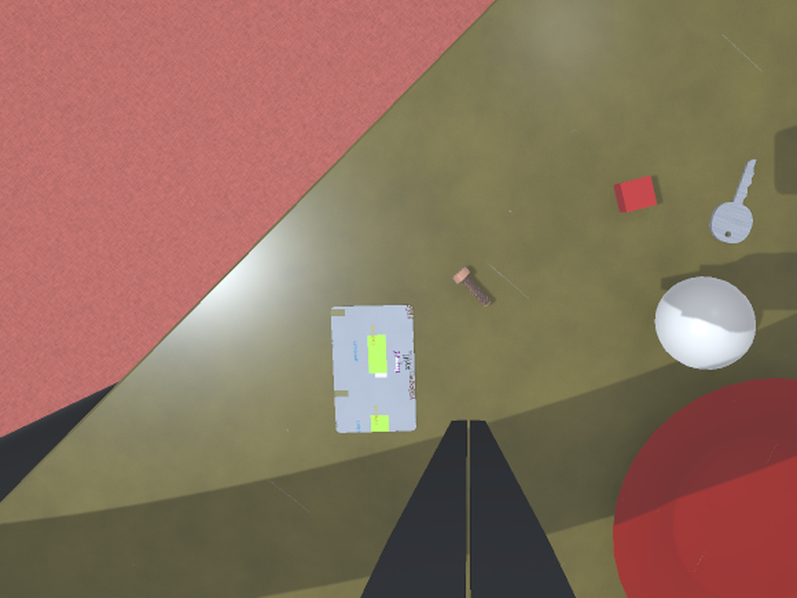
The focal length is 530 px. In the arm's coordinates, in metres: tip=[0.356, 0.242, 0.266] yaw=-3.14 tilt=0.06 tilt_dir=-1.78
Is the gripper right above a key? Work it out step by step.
Key: at (734, 212)
Spot straight below the gripper: (464, 305)
Offset right in the image: about 0.176 m
Offset up in the image: about 0.062 m
Image right, in the arm's axes = (cos(yaw), sin(yaw)) = (cos(-3.14), sin(-3.14)) = (-1.000, -0.002)
Image up, in the arm's axes = (-sin(yaw), cos(yaw)) = (0.002, -1.000)
Move = offset right * image right + offset up * image up = 0.176 * (-1.000, -0.002) + 0.062 * (0.002, -1.000) = (-0.176, -0.062) m
Target = tip + move = (0.356, 0.242) + (-0.176, -0.062) = (0.180, 0.180) m
Distance to move = sqrt((-0.176)^2 + (-0.062)^2) = 0.187 m
Lined up (within 0.02 m)? 0.187 >= 0.02, so no
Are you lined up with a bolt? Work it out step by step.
Bolt: at (470, 285)
Spot straight below the gripper: (464, 305)
Offset right in the image: about 0.004 m
Offset up in the image: about 0.015 m
Image right, in the arm's axes = (cos(yaw), sin(yaw)) = (cos(-3.14), sin(-3.14)) = (-1.000, -0.002)
Image up, in the arm's axes = (-sin(yaw), cos(yaw)) = (0.002, -1.000)
Move = offset right * image right + offset up * image up = 0.004 * (-1.000, -0.002) + 0.015 * (0.002, -1.000) = (-0.004, -0.015) m
Target = tip + move = (0.356, 0.242) + (-0.004, -0.015) = (0.352, 0.227) m
Distance to move = sqrt((-0.004)^2 + (-0.015)^2) = 0.016 m
Lined up (within 0.02 m)? 0.016 < 0.02, so yes
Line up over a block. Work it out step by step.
Block: at (635, 194)
Spot straight below the gripper: (464, 305)
Offset right in the image: about 0.106 m
Offset up in the image: about 0.073 m
Image right, in the arm's axes = (cos(yaw), sin(yaw)) = (cos(-3.14), sin(-3.14)) = (-1.000, -0.002)
Image up, in the arm's axes = (-sin(yaw), cos(yaw)) = (0.002, -1.000)
Move = offset right * image right + offset up * image up = 0.106 * (-1.000, -0.002) + 0.073 * (0.002, -1.000) = (-0.106, -0.073) m
Target = tip + move = (0.356, 0.242) + (-0.106, -0.073) = (0.250, 0.169) m
Distance to move = sqrt((-0.106)^2 + (-0.073)^2) = 0.129 m
Lined up already (within 0.02 m)? 0.129 >= 0.02, so no
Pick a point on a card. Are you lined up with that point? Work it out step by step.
Card: at (374, 369)
Spot straight below the gripper: (464, 305)
Offset right in the image: about -0.060 m
Offset up in the image: about -0.043 m
Image right, in the arm's axes = (cos(yaw), sin(yaw)) = (cos(-3.14), sin(-3.14)) = (-1.000, -0.002)
Image up, in the arm's axes = (-sin(yaw), cos(yaw)) = (0.002, -1.000)
Move = offset right * image right + offset up * image up = -0.060 * (-1.000, -0.002) + (-0.043) * (0.002, -1.000) = (0.060, 0.043) m
Target = tip + move = (0.356, 0.242) + (0.060, 0.043) = (0.416, 0.285) m
Distance to move = sqrt(0.060^2 + 0.043^2) = 0.074 m
Lined up (within 0.02 m)? 0.074 >= 0.02, so no
